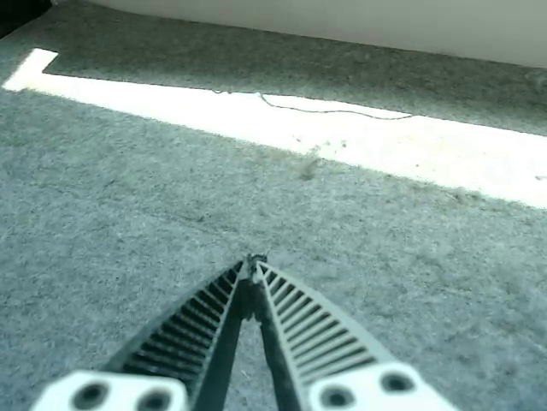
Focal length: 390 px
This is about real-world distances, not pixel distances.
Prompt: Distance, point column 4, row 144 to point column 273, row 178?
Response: 25.1 cm

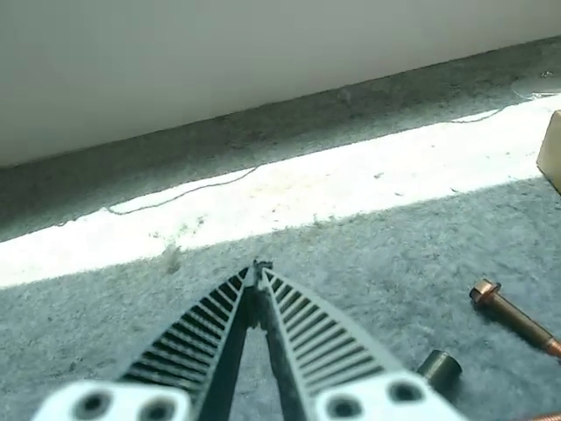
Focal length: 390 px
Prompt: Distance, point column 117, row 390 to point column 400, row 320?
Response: 20.4 cm

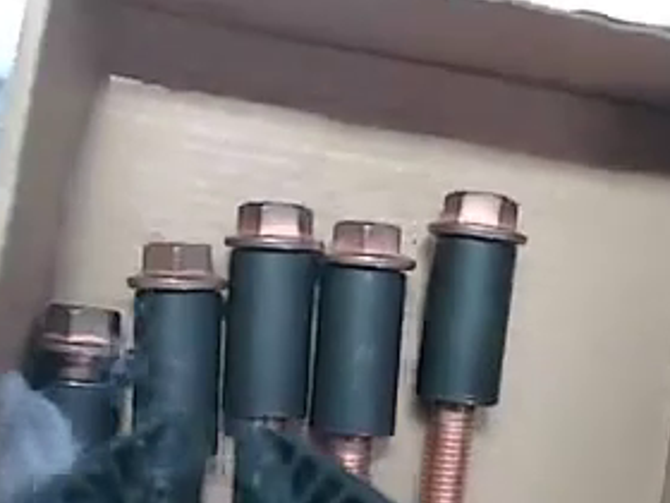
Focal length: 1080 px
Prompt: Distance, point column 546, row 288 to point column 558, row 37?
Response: 6.0 cm

